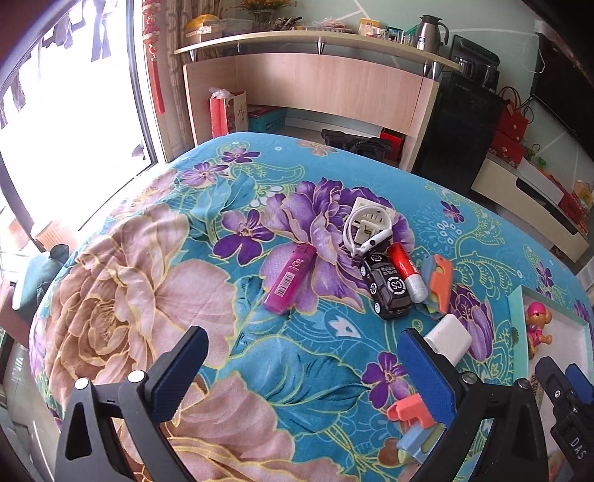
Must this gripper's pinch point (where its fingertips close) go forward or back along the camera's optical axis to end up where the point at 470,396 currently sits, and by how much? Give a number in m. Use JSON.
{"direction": "back", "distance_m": 0.080}

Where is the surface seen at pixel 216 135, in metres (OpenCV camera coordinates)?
(-0.495, -0.743, 1.126)

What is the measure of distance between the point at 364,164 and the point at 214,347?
1.164 feet

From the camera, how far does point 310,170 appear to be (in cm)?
33.5

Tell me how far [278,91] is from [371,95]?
23.10 inches

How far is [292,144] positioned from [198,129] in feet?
3.574

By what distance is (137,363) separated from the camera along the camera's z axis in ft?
0.491

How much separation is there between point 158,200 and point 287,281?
218mm

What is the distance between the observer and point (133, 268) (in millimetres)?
199

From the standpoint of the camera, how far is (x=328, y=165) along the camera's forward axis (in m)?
0.347

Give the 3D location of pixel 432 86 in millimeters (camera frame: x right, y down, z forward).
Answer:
(481, -645, 545)

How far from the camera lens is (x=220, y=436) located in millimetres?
125

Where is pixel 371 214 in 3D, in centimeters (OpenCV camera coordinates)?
(7.4, -5.0, 23.2)

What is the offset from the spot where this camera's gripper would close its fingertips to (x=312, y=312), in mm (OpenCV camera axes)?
(10, 9, 65)

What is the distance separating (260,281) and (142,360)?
0.138 meters

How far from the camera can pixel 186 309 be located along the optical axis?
18.4 centimetres

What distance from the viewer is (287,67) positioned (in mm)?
1012

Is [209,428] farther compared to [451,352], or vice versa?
[451,352]

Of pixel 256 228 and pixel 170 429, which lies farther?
pixel 256 228

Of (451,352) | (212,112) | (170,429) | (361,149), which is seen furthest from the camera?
(212,112)

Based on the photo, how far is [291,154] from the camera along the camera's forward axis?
0.363 metres

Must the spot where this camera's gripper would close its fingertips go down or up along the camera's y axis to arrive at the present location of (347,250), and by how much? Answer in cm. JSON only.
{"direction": "up", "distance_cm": 4.7}

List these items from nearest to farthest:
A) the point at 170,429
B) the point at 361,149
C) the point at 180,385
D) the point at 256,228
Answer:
the point at 180,385 → the point at 170,429 → the point at 256,228 → the point at 361,149

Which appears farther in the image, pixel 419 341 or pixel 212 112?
pixel 212 112

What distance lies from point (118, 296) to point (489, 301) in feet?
1.407

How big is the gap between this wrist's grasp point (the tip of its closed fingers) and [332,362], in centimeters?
6.5

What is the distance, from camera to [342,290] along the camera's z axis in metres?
0.213
